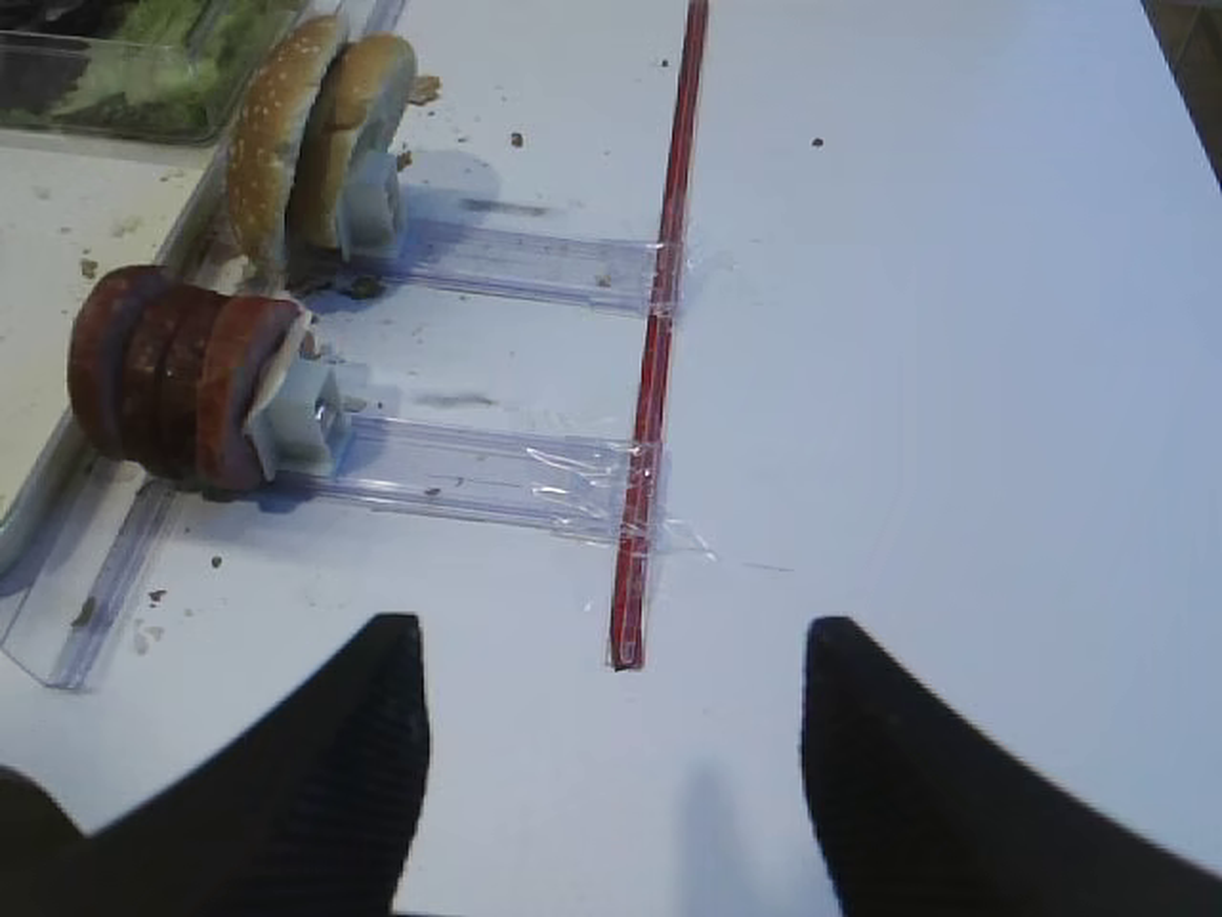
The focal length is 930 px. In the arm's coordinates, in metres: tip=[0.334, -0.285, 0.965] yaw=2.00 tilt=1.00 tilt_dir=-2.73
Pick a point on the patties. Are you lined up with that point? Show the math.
Patties: pixel (182, 383)
Where the gripper would land if it went straight down: (592, 907)
Offset right in the image ≈ -0.127 m
Offset up in the image ≈ 0.134 m
Image right, in the arm's axes = (cos(yaw), sin(yaw)) = (cos(2.00), sin(2.00)) = (-0.416, 0.909)
Image up, in the arm's axes = (-sin(yaw), cos(yaw)) = (-0.909, -0.416)
Move = offset right * image right + offset up * image up = -0.127 * (-0.416, 0.909) + 0.134 * (-0.909, -0.416) = (-0.069, -0.171) m
New position = tip + move = (0.334, -0.285) + (-0.069, -0.171) = (0.265, -0.456) m
Length of the move = sqrt((-0.069)^2 + (-0.171)^2) = 0.184 m
Lined up (within 0.02 m)? 0.184 >= 0.02, so no
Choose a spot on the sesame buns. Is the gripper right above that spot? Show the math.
Sesame buns: pixel (316, 144)
Where the gripper would land if it went straight down: (592, 907)
Offset right in the image ≈ -0.100 m
Offset up in the image ≈ 0.227 m
Image right, in the arm's axes = (cos(yaw), sin(yaw)) = (cos(2.00), sin(2.00)) = (-0.416, 0.909)
Image up, in the arm's axes = (-sin(yaw), cos(yaw)) = (-0.909, -0.416)
Move = offset right * image right + offset up * image up = -0.100 * (-0.416, 0.909) + 0.227 * (-0.909, -0.416) = (-0.165, -0.185) m
New position = tip + move = (0.334, -0.285) + (-0.165, -0.185) = (0.169, -0.470) m
Length of the move = sqrt((-0.165)^2 + (-0.185)^2) = 0.248 m
Lined up (within 0.02 m)? 0.248 >= 0.02, so no
